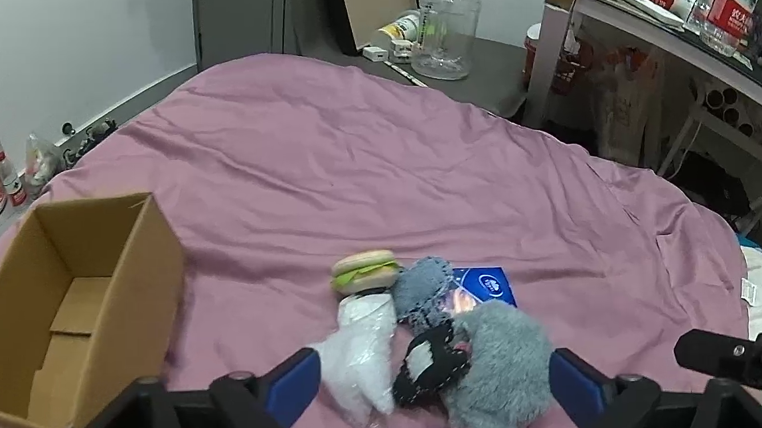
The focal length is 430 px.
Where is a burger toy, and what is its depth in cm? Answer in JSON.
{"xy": [364, 269], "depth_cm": 30.4}
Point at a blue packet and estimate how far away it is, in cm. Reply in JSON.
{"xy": [487, 286], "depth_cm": 34.9}
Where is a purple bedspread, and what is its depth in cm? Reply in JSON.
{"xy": [327, 170], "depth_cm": 46.2}
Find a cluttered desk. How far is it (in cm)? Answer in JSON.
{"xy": [688, 42], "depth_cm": 44.1}
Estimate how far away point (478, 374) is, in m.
0.25
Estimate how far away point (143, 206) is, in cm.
25.8
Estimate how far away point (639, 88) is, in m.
0.75
